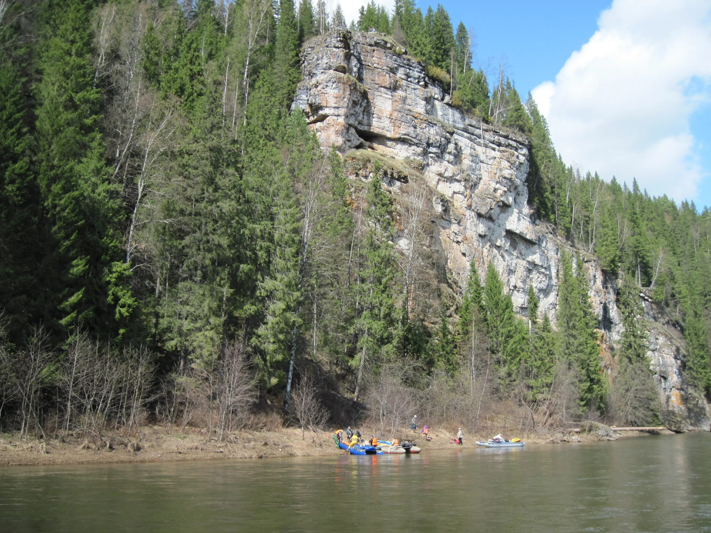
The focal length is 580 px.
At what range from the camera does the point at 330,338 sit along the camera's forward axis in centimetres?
4262

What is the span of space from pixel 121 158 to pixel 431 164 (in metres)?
40.7

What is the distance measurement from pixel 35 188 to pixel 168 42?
35062mm

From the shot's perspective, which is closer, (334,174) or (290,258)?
(290,258)

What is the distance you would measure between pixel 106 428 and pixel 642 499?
24395mm

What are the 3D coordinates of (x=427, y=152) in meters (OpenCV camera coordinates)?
(8.79, -13.93, 70.31)

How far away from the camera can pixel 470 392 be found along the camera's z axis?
164ft

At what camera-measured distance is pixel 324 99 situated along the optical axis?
214ft

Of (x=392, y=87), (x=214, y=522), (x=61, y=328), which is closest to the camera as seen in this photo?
(x=214, y=522)

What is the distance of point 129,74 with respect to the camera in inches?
1784

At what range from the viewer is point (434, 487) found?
69.4 feet

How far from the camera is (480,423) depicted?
1961 inches

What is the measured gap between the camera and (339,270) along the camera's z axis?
46156 mm

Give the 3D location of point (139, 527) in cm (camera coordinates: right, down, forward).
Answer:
(-517, 623, 1380)

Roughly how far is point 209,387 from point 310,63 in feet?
159

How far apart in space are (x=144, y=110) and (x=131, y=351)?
2006cm

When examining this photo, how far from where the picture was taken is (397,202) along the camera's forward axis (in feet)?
193

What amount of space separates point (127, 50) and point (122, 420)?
101 feet

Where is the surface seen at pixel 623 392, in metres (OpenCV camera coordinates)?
(32.63, 15.34, 70.19)

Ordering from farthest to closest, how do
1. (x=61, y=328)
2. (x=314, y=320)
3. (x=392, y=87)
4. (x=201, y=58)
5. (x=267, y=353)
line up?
(x=392, y=87), (x=201, y=58), (x=314, y=320), (x=267, y=353), (x=61, y=328)

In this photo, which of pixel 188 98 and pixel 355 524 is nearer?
pixel 355 524

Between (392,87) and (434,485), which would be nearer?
(434,485)

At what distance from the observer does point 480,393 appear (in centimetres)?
5041
